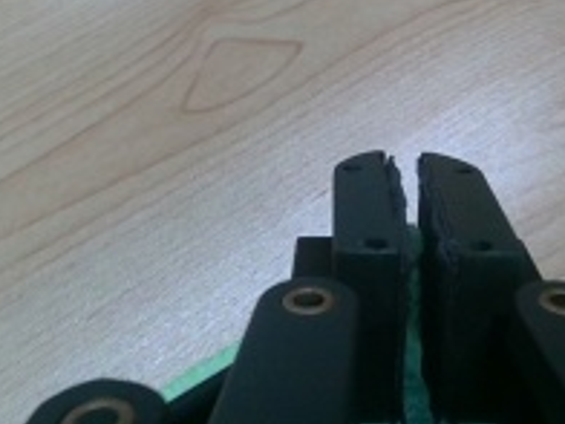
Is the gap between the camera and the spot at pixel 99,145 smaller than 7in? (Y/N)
Y

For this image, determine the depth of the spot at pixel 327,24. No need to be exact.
6in

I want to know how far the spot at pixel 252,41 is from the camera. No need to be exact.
6in

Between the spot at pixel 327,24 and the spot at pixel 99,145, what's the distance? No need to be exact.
2in

